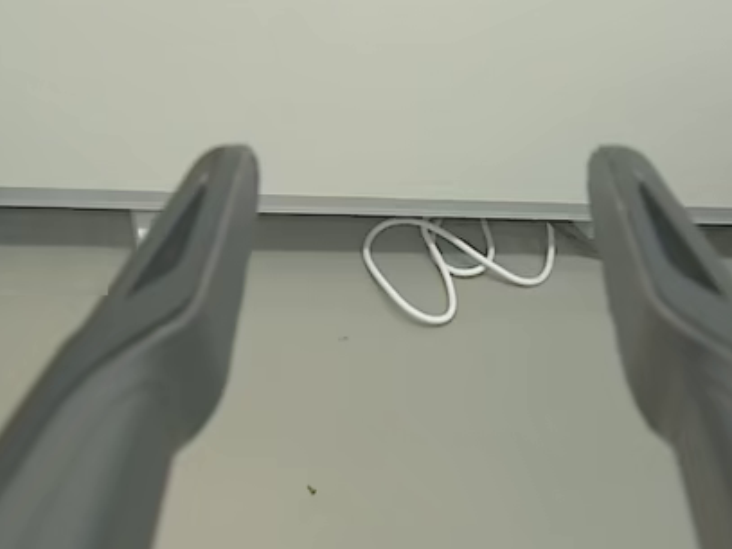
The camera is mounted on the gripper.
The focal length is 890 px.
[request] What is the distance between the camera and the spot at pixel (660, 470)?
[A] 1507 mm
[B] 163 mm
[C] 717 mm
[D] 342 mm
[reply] [C]
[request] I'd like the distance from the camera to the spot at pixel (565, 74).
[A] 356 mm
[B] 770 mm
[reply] [B]
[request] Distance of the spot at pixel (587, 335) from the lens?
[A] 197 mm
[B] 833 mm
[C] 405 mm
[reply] [B]
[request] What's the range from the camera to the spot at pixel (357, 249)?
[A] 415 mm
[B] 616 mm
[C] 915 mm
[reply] [C]
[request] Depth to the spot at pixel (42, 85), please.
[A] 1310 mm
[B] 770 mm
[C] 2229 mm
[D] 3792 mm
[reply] [B]
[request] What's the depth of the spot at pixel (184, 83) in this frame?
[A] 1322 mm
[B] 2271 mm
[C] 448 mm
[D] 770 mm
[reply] [D]
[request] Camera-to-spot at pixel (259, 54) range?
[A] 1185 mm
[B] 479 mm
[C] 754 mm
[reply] [C]
